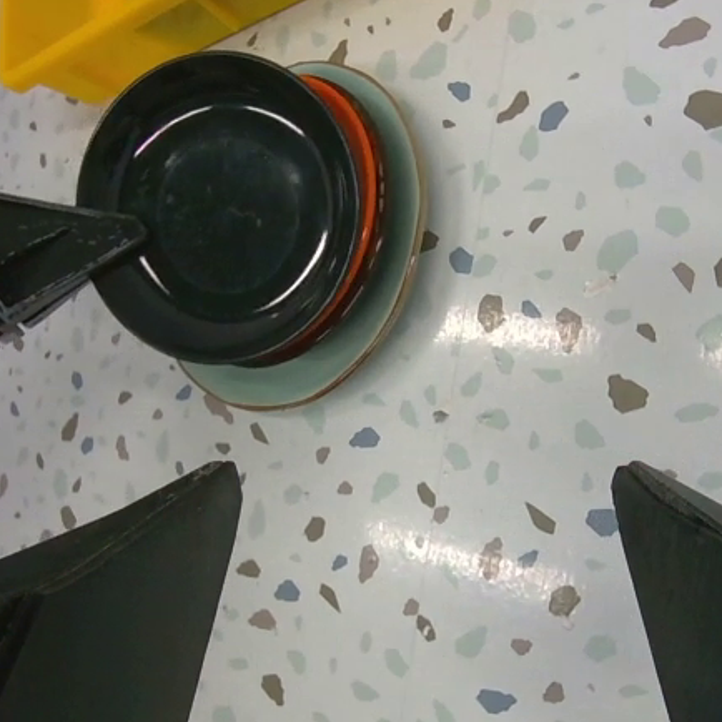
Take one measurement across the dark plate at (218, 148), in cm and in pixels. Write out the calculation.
True span ≈ 14.7 cm
Edge pixels: (188, 58), (255, 358)
Span in pixels = √((255 − 188)² + (358 − 58)²) = 307 px
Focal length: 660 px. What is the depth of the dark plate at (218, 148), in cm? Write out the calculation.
Distance from the camera = focal length × true span / span in pixels = 660 × 14.7 / 307 = 31.6 cm
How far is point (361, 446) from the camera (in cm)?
35.6
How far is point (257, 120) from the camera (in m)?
0.326
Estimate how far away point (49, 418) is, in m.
0.503
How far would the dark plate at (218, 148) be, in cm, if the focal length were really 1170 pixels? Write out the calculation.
Distance from the camera = focal length × true span / span in pixels = 1170 × 14.7 / 307 = 56.0 cm
